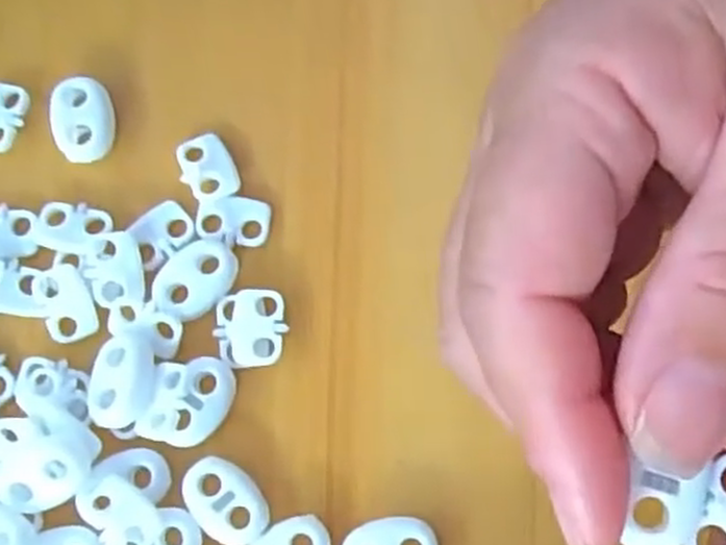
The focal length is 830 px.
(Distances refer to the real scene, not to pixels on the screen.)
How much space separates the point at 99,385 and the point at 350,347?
0.197 ft

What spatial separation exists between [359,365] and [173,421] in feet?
0.15

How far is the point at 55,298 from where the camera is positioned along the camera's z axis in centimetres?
20.5

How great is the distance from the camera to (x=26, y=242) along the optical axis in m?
0.21

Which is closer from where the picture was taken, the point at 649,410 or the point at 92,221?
the point at 649,410

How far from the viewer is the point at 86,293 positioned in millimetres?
204

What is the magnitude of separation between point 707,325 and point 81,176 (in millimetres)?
160

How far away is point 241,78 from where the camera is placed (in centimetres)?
22.6

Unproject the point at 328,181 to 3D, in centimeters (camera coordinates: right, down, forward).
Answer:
(-0.9, -2.4, 21.8)

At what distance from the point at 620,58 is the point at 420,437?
0.363 ft

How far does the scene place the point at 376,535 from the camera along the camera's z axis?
0.19 meters

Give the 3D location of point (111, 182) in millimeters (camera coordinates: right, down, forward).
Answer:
(-64, -23, 216)

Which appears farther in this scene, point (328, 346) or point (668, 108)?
point (328, 346)

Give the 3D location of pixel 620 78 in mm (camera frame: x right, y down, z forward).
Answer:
(37, -28, 119)

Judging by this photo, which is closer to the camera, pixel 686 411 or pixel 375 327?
pixel 686 411

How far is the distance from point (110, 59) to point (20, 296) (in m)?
0.07

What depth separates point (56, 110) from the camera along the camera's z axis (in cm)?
21.3

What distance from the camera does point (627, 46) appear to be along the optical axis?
118mm

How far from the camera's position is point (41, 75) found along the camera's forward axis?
221 mm

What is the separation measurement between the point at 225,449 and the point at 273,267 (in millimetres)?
46

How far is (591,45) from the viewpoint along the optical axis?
120 millimetres
